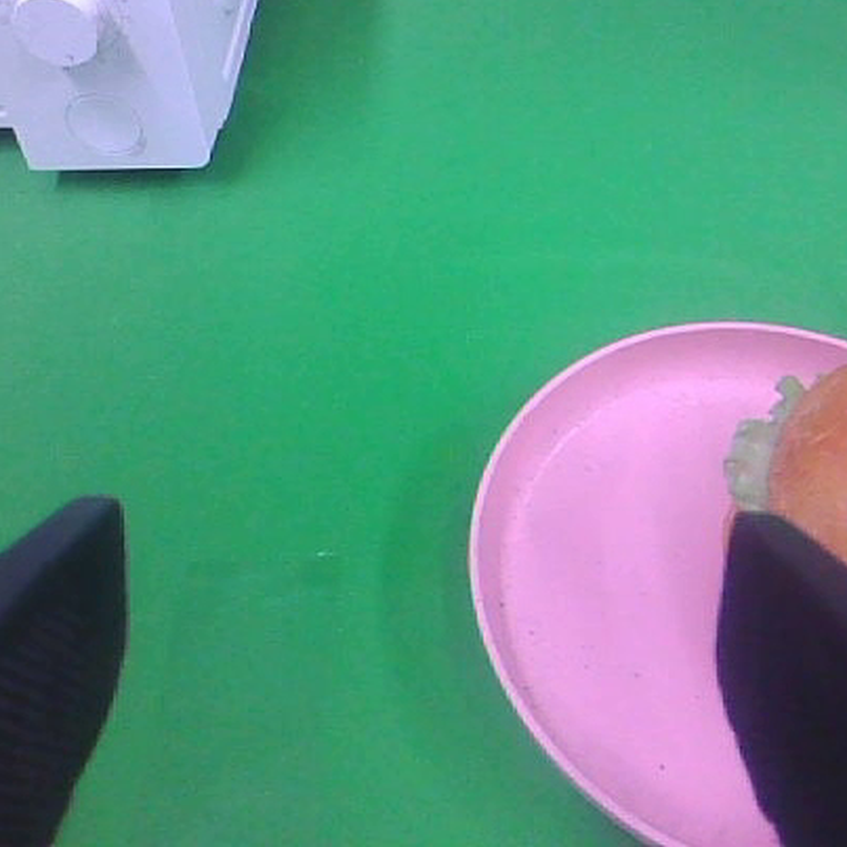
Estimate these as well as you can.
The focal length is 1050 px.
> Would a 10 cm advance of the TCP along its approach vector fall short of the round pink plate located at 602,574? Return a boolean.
true
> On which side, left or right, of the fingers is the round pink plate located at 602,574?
right
